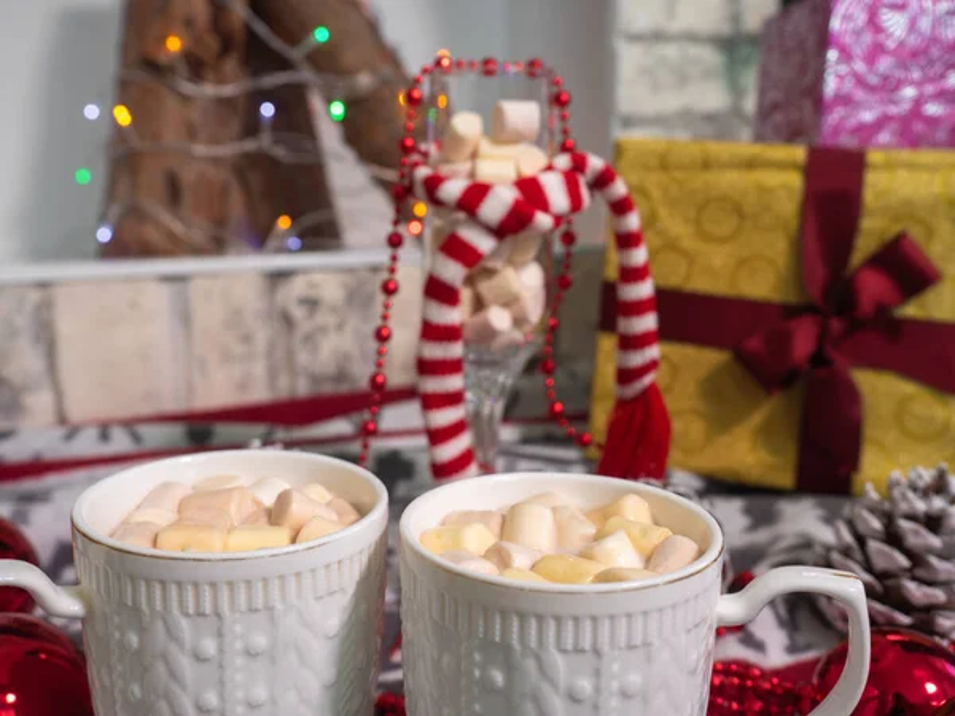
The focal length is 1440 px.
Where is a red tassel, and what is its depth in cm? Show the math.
Location: (637, 438)
Edge pixels: (623, 476), (654, 384)
Apparent span = √((654 − 623)² + (476 − 384)²) = 97 px
Physical span ≈ 4.0 cm
Depth = focal length × physical span / apparent span = 1440 × 4.0 / 97 = 59.4 cm
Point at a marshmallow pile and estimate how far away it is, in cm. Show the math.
Location: (561, 543)
Edge pixels: (420, 537), (697, 546)
Apparent span = √((697 − 420)² + (546 − 537)²) = 277 px
Physical span ≈ 8.2 cm
Depth = focal length × physical span / apparent span = 1440 × 8.2 / 277 = 42.6 cm
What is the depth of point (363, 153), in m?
0.808
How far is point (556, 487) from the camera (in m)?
0.458
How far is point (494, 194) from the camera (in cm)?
53.3
